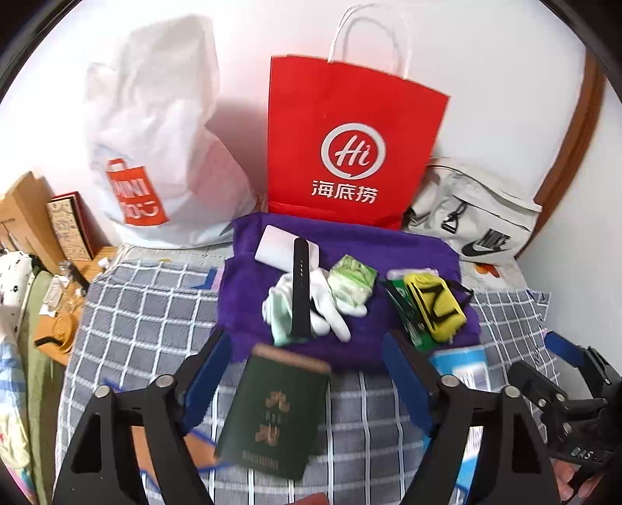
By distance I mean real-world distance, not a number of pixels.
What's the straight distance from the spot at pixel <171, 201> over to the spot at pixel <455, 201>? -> ~43.1 centimeters
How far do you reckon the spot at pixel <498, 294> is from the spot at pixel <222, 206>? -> That's roughly 53.2 centimeters.
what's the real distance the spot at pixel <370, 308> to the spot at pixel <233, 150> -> About 35.0 centimeters.
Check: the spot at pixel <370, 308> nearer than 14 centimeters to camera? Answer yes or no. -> No
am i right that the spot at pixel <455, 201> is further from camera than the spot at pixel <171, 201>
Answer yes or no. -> Yes
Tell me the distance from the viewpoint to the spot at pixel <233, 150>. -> Close to 37.5 centimeters.
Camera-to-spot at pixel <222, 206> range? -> Close to 30.1 centimeters.
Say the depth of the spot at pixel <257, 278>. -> That's 29.5 centimeters.
